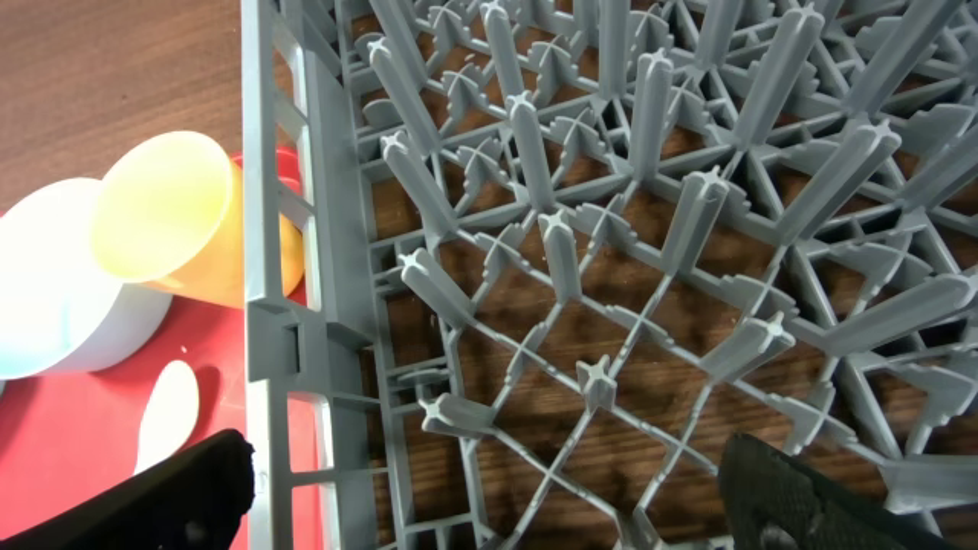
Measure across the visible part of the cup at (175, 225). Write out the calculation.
Real size: about 7.5 cm
Edge pixels: (162, 290), (196, 133)
Apparent size = sqrt((196 - 162)^2 + (290 - 133)^2) = 161 px
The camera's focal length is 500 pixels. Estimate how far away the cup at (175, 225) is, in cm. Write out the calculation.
Distance = focal length * real size / apparent size = 500 * 7.5 / 161 = 23.3 cm
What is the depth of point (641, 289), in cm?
24.5
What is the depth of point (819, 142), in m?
0.222
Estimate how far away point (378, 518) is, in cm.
23.0
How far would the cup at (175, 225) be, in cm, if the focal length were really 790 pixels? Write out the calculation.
Distance = focal length * real size / apparent size = 790 * 7.5 / 161 = 36.8 cm
